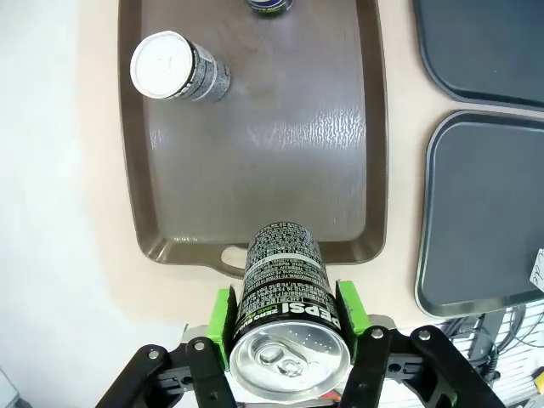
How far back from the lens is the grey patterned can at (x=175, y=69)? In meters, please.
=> The depth is 0.196 meters.
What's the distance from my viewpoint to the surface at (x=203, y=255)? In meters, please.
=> Its depth is about 0.357 meters.
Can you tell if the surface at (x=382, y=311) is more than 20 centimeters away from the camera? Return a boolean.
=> true
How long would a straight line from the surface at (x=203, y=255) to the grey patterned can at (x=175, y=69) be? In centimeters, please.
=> That's roughly 22.2 centimeters.
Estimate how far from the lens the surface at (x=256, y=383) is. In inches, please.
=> The depth is 4.5 inches.
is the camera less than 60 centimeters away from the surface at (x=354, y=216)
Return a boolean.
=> true
